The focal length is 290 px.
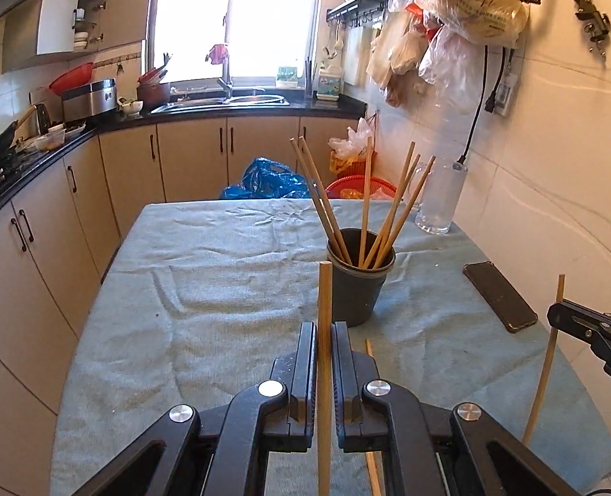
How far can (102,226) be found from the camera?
130.8 cm

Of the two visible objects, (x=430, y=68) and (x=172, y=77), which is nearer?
(x=430, y=68)

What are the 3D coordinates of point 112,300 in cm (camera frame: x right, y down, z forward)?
(-28.1, 7.4, 35.0)

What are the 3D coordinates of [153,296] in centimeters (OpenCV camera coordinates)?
(-21.6, 6.6, 37.0)

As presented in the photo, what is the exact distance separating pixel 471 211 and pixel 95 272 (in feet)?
5.387

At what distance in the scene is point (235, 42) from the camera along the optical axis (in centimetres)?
155.2

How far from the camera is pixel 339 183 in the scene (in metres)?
1.032

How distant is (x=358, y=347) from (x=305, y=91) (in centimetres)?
179.2

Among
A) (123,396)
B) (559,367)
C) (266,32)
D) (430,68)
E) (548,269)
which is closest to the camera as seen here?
(123,396)

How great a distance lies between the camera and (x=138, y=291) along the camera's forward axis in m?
0.372

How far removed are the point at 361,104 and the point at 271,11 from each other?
979mm

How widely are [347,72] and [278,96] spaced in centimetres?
44.1

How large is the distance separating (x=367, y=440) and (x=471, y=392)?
306 millimetres

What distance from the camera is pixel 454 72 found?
0.604 m

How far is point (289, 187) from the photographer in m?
0.825

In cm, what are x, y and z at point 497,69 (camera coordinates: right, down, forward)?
(47.6, -46.2, 51.6)

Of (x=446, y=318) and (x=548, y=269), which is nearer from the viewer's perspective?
(x=446, y=318)

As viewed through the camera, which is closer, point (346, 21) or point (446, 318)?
point (446, 318)

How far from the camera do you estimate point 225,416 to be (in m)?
0.070

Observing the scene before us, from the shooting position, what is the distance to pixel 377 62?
1018mm

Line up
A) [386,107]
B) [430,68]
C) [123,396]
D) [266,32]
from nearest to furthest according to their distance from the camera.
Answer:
1. [123,396]
2. [430,68]
3. [386,107]
4. [266,32]

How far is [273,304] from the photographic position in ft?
1.262

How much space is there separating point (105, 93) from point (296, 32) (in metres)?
1.266
